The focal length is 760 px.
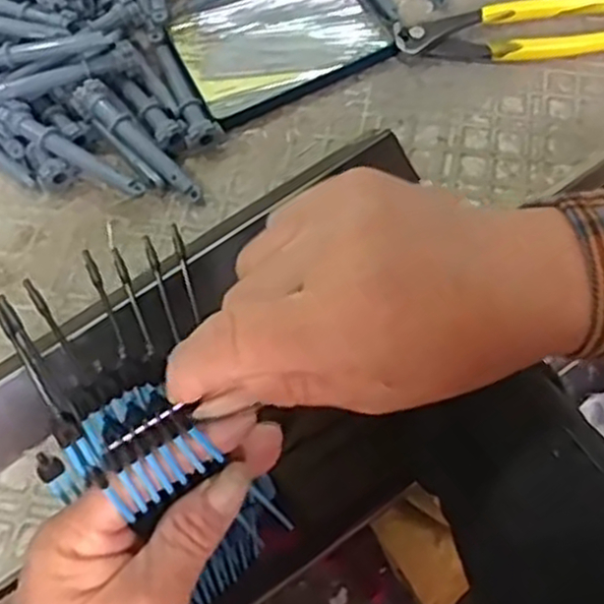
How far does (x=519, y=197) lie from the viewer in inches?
16.72

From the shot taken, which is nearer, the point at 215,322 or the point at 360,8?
the point at 215,322

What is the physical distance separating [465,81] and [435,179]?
0.250 feet

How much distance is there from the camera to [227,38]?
0.500m

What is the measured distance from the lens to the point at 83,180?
1.509ft

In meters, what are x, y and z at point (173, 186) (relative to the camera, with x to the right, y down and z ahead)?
(-0.072, -0.067, 0.443)

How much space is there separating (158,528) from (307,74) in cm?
29.5

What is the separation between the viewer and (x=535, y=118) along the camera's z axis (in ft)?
1.461

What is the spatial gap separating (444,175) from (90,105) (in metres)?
0.211

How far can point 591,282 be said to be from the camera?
244 millimetres

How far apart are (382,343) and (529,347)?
2.13 inches

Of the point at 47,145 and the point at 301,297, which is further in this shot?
the point at 47,145

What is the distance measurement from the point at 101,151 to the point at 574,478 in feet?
1.213

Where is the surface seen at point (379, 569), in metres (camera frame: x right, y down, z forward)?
(0.107, 0.346, 1.063)

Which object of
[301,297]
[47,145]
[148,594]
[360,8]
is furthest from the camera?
[360,8]

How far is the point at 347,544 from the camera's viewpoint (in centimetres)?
108.3

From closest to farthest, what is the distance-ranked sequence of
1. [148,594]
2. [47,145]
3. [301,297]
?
[301,297] < [148,594] < [47,145]

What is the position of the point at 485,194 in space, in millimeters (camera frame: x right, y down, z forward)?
(107, -63, 430)

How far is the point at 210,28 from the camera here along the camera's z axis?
1.647 feet

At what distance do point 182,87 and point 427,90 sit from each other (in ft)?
0.501

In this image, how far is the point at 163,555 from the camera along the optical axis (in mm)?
293

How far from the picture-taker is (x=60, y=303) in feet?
1.424
